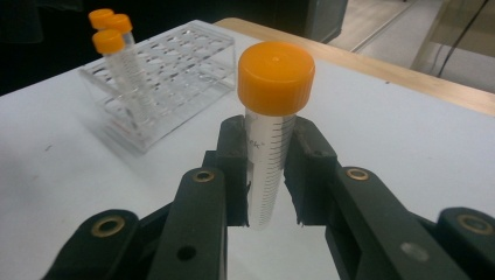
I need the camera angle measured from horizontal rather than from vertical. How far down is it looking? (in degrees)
45 degrees
